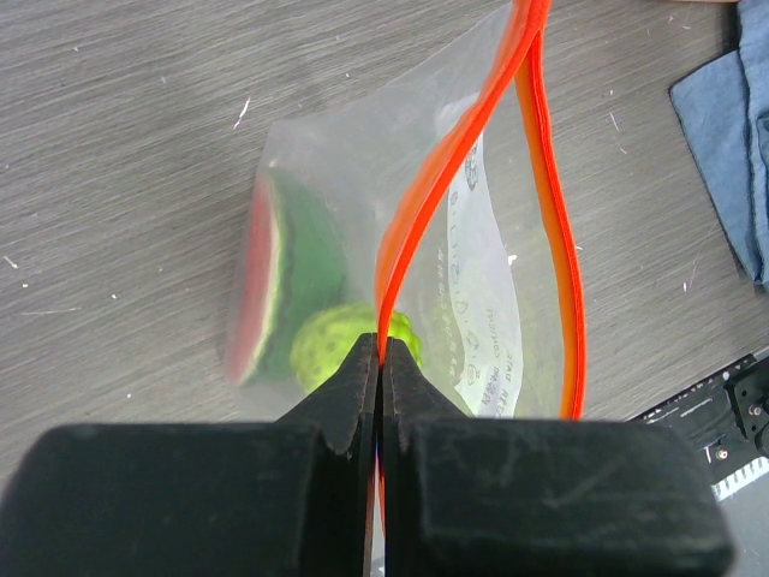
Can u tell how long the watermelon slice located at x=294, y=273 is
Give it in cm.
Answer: Somewhere around 14.7 centimetres.
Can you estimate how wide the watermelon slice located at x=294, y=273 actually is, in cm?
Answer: I'd put it at 7.6 centimetres.
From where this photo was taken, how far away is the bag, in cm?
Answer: Depth: 38.0 centimetres.
